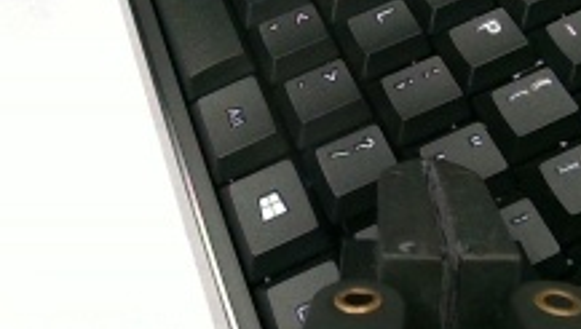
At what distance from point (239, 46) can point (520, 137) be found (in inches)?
2.69

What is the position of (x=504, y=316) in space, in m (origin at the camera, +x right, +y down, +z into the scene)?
(0.025, 0.018, 0.065)

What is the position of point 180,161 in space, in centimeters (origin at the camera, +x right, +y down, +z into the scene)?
(-2.4, -0.1, 13.6)

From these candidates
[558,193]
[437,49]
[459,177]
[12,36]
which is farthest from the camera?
[12,36]

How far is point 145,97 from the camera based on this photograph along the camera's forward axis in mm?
161

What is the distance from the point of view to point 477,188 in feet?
0.263

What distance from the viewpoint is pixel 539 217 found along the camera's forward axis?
0.104 metres

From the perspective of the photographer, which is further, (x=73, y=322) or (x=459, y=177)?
(x=73, y=322)

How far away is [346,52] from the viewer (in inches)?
5.39

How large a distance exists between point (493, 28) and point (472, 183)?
5.7 centimetres

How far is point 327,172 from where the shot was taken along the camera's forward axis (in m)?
0.119

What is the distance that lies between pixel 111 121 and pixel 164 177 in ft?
0.082

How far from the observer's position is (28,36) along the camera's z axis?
18.1 cm

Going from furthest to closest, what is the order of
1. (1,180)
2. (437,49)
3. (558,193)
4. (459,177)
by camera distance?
(1,180), (437,49), (558,193), (459,177)

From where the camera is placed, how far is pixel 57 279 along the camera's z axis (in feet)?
0.462

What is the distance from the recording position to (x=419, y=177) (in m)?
0.085

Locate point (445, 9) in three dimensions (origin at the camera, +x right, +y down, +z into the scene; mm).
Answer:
(36, -36, 131)

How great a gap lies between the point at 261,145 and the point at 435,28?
0.048 meters

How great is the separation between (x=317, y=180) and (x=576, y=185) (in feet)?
0.169

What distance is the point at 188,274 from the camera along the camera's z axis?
0.134m

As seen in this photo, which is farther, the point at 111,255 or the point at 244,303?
the point at 111,255

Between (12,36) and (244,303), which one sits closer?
(244,303)

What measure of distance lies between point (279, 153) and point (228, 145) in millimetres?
11
